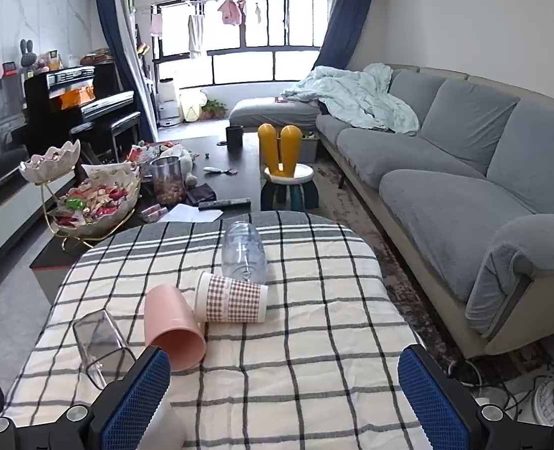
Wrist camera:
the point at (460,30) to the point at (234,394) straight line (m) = 2.552
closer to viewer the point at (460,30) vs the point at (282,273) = point at (282,273)
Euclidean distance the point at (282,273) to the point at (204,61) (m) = 4.665
